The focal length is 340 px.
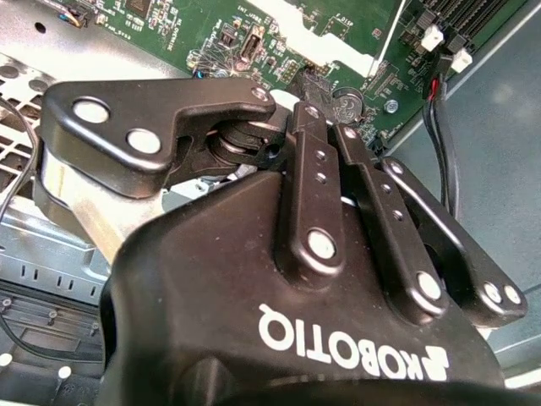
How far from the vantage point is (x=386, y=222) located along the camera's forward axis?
0.078m

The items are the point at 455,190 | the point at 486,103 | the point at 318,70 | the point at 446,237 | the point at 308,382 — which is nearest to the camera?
the point at 308,382

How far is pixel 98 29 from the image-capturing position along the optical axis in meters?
0.188

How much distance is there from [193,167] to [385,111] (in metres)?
0.144

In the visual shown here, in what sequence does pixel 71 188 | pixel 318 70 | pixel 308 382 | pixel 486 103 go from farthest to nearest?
1. pixel 318 70
2. pixel 486 103
3. pixel 71 188
4. pixel 308 382

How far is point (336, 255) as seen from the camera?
63 millimetres

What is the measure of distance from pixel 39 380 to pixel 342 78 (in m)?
0.234

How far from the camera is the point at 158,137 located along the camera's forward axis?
7.2 centimetres

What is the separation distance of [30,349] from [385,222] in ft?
0.562

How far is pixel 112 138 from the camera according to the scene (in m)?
0.065

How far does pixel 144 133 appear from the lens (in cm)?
7.1

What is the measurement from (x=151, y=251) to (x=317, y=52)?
160 mm

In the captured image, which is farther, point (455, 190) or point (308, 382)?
point (455, 190)

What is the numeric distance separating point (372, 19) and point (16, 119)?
7.84 inches

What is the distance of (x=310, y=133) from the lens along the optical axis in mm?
102

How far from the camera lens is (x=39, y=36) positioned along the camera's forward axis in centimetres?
19.2

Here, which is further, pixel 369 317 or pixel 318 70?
pixel 318 70

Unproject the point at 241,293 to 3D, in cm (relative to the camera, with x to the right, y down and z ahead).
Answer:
(-0.5, 1.5, 5.5)

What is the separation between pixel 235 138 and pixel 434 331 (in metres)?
0.074

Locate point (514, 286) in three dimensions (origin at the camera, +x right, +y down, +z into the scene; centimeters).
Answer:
(6.6, 2.3, 8.9)

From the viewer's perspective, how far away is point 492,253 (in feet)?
0.426

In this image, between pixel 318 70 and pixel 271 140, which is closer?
pixel 271 140

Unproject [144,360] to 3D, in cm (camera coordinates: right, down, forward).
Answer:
(-1.7, 2.2, 4.6)
